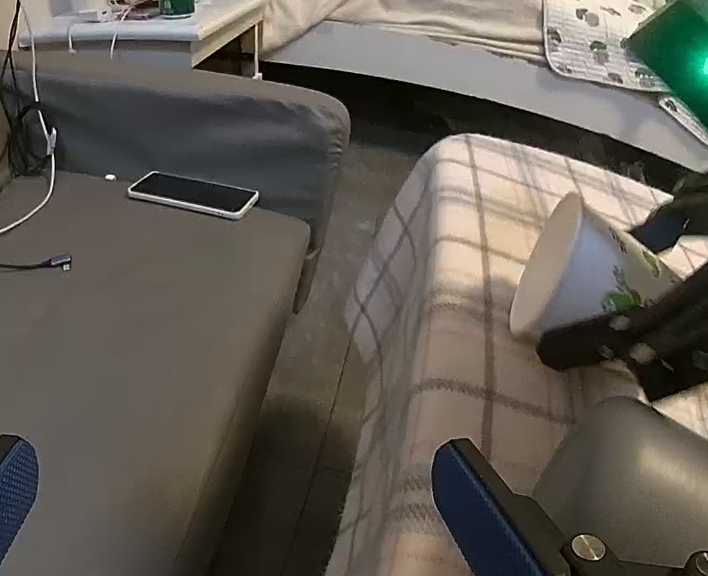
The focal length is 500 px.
distance from camera to point 296,480 (centimetres)	66
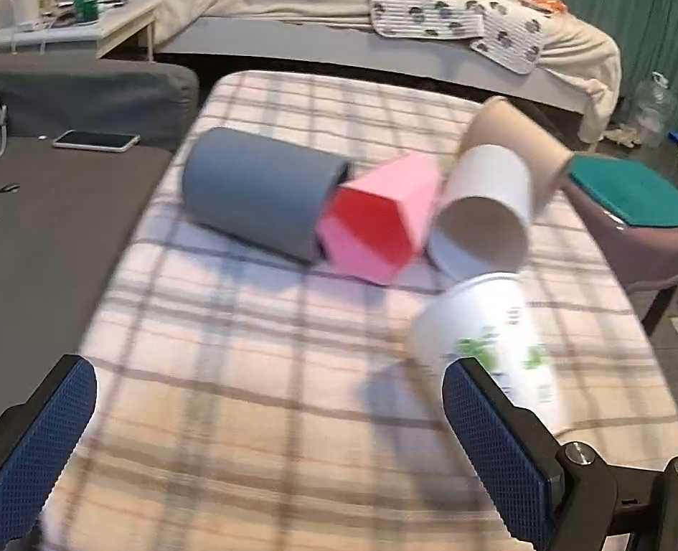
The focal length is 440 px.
distance from camera to point 326,270 (centimetres)	29
